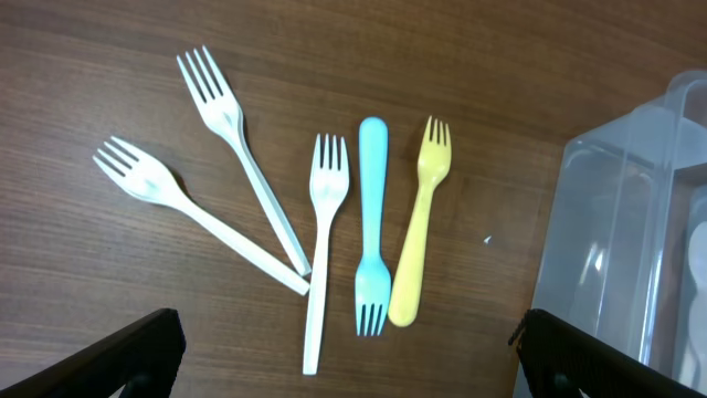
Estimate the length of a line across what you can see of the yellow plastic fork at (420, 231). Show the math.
Real span ≈ 15.8 cm
Edges: (401, 327), (442, 123)
Span in pixels = √((442 − 401)² + (327 − 123)²) = 208 px
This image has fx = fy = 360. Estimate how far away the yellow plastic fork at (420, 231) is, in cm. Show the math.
Depth = focal length × real span / span in pixels = 360 × 15.8 / 208 = 27.3 cm
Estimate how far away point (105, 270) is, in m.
0.229
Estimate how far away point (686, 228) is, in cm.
31.4
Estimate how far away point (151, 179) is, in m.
0.229
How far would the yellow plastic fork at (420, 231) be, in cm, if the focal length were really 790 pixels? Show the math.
Depth = focal length × real span / span in pixels = 790 × 15.8 / 208 = 60.0 cm
